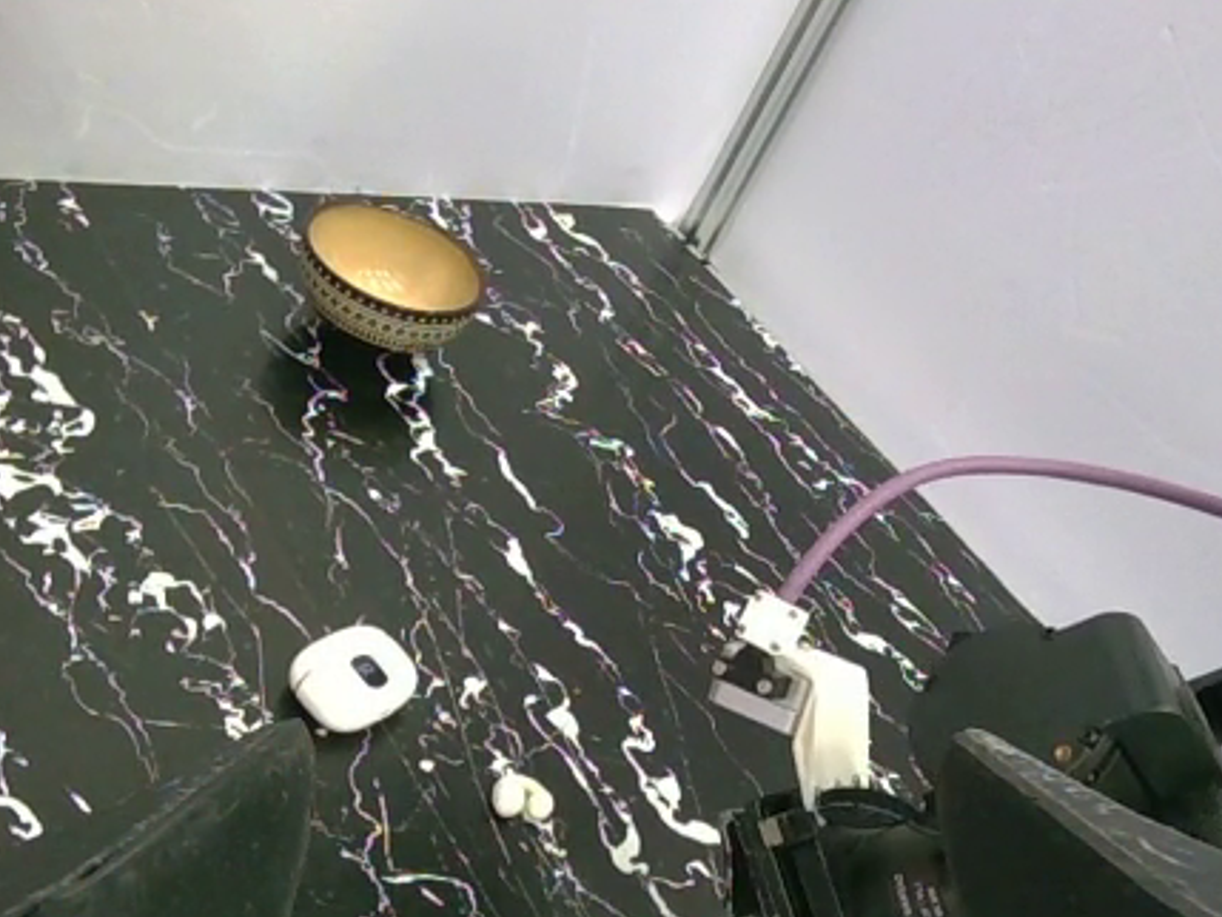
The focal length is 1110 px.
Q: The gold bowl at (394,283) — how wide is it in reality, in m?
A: 0.103 m
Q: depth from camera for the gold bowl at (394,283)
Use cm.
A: 67.3 cm
